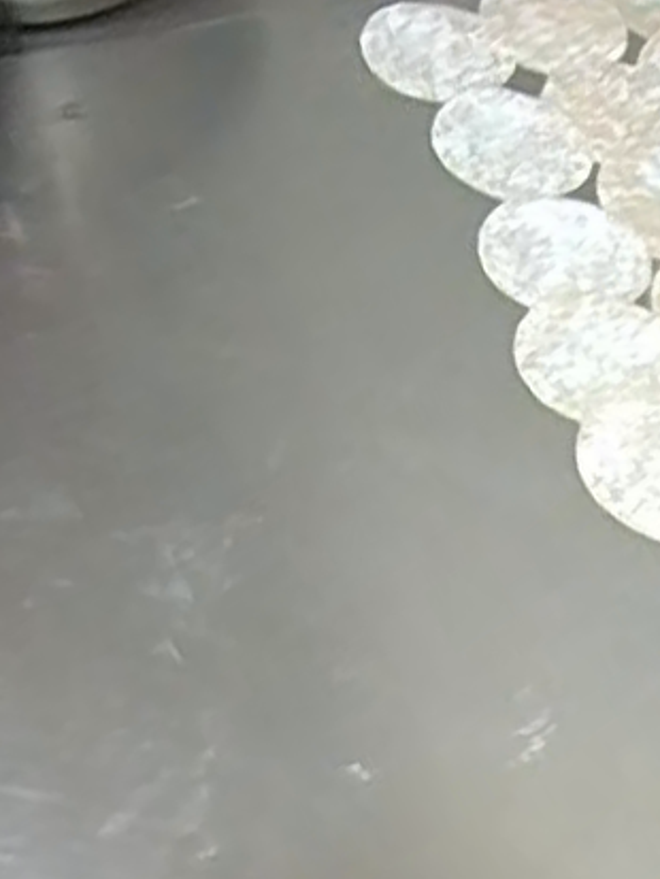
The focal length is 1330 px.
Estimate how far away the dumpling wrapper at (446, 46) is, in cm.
72.8
